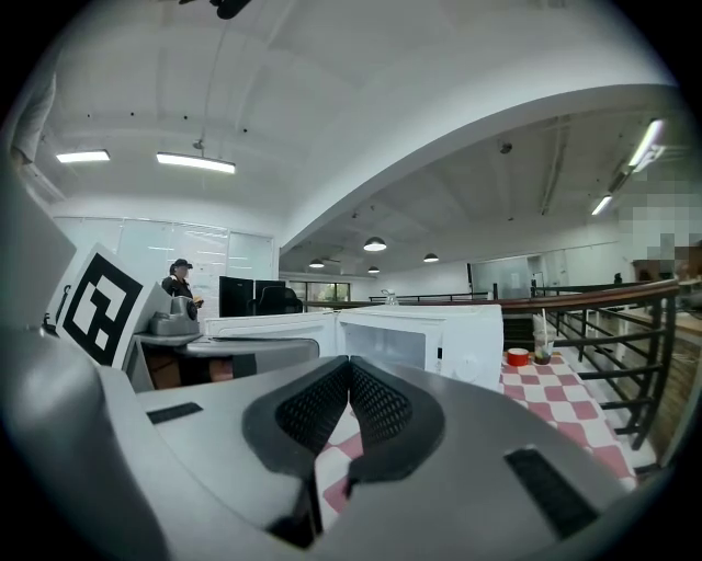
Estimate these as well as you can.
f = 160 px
Of the microwave at column 462, row 340 and point column 325, row 215, nearest the camera position is the microwave at column 462, row 340.
The z-distance from the camera to point column 264, row 275 is 11 feet.
Between point column 386, row 324 and point column 303, row 203, the one that lies farther from the camera is point column 303, row 203.
The straight-line distance between point column 248, row 260 and point column 325, row 215 is 7 feet.
